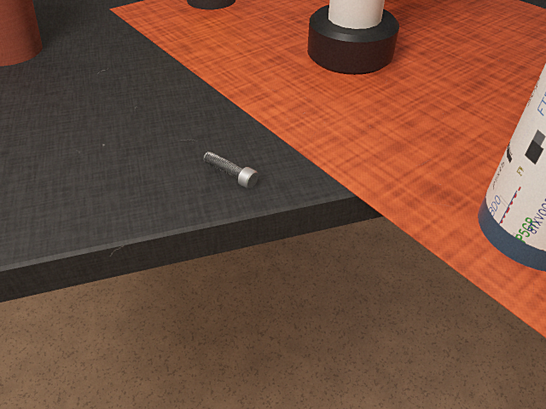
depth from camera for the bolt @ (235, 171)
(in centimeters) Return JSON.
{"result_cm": 28.6}
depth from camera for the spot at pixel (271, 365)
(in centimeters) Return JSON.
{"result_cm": 100.9}
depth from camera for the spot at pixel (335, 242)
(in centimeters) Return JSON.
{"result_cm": 126.6}
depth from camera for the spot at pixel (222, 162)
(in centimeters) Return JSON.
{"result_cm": 29.1}
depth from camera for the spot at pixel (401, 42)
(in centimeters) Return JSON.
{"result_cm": 43.7}
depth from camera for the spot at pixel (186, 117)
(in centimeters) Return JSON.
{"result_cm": 34.4}
